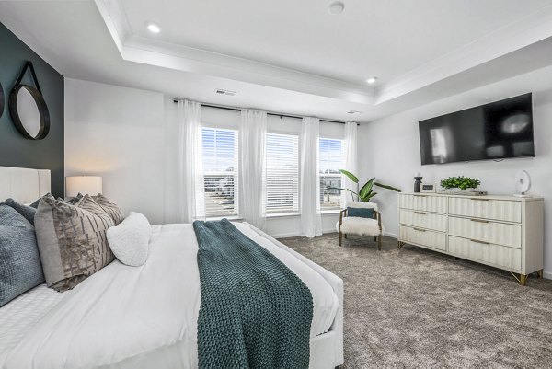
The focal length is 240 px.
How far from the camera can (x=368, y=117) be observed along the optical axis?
4816mm

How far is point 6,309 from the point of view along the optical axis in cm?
104

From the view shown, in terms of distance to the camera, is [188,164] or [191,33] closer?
[191,33]

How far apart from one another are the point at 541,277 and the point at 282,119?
166 inches

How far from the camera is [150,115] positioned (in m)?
3.45

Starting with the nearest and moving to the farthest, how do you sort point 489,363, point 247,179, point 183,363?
point 183,363 → point 489,363 → point 247,179

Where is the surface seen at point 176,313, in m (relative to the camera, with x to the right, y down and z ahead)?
(-0.43, 0.55, 1.01)

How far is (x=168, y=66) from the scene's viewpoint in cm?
271

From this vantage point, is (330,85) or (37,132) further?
(330,85)

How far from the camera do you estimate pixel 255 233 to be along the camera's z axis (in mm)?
2350

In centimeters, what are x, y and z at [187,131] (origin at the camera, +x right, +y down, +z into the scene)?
(-141, -85, 377)

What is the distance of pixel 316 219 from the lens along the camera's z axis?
188 inches

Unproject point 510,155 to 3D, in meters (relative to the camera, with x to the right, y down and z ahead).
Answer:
(2.94, -0.37, 2.97)

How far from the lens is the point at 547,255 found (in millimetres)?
2801

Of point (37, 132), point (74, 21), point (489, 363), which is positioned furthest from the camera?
point (37, 132)

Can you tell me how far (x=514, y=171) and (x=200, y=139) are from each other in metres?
4.46

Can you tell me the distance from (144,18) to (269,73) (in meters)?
1.47

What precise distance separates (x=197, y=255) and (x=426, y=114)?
435 centimetres

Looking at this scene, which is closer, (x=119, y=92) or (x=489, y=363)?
(x=489, y=363)

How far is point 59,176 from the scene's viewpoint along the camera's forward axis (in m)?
2.91

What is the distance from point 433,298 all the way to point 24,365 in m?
2.82

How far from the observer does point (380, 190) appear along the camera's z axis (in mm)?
5035

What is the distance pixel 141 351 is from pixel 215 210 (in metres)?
3.30
